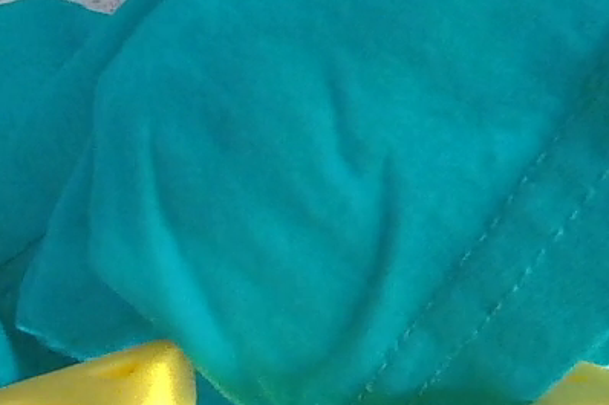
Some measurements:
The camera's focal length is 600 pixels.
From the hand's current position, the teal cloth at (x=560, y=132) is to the right.
